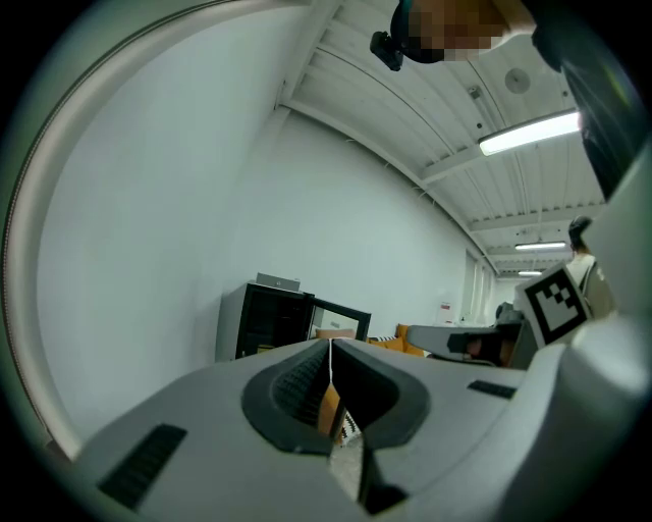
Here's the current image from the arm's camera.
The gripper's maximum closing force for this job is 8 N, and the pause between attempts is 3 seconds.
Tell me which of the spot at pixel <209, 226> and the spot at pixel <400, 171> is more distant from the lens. the spot at pixel <400, 171>
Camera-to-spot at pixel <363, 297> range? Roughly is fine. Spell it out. one thousand three hundred forty-eight millimetres
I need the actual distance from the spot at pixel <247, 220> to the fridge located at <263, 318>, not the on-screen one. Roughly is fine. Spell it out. six hundred seventy-two millimetres
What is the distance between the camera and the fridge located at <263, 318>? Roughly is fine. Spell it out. nine hundred fifty-one millimetres
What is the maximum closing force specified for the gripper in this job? The maximum closing force is 8 N.
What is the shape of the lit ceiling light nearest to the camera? Long and narrow, like a bar
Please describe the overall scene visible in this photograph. The photograph is a wide-angle view from a gripper, whose dark-edged jaws appear at the bottom of the frame. Beyond it is an indoor space with plain walls, a ribbed ceiling with lights, and a small cabinet with its door open. A person is partly visible at the top, and another person appears farther back on the right.
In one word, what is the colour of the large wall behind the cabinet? White
